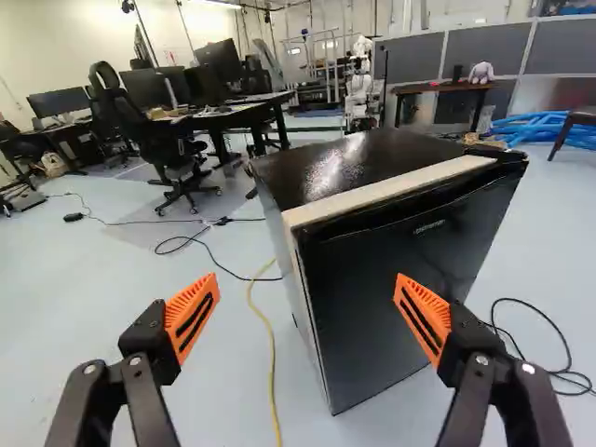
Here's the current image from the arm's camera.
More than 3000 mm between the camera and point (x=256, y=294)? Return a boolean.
False
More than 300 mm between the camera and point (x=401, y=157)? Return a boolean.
True
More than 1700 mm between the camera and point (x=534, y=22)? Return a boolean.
True
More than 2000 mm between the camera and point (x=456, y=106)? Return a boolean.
True
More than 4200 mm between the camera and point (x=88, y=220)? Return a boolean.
False
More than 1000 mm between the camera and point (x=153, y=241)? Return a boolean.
True
